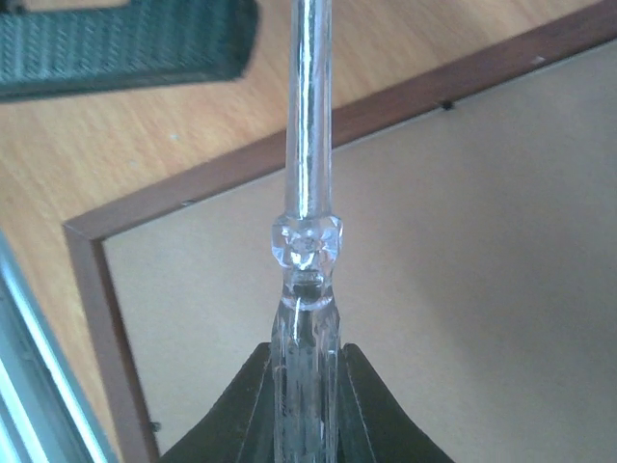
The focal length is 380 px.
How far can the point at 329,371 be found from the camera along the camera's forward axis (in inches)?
2.90

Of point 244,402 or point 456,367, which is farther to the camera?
point 456,367

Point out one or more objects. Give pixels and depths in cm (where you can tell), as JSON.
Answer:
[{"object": "dark wooden rail", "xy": [193, 189], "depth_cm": 19.5}, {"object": "hardboard", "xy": [464, 242], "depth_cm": 17.2}, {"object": "rod", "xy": [310, 145]}]

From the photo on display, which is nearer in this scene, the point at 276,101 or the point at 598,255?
the point at 598,255

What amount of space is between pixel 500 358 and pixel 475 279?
36mm

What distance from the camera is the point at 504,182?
0.557 feet

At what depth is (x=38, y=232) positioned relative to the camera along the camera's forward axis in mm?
226

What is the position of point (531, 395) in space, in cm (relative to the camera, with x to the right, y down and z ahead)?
(9.8, 7.3, 16.3)

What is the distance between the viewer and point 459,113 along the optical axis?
0.175m

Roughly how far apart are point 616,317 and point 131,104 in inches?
10.34

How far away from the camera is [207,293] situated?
0.643 feet

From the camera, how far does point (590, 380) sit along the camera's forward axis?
15.9 cm

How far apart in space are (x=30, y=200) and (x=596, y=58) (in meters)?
0.307

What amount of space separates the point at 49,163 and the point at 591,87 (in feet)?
0.944

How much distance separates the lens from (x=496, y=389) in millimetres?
166

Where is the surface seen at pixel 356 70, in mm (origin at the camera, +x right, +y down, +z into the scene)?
(26, -80, 192)

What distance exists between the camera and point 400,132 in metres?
0.180
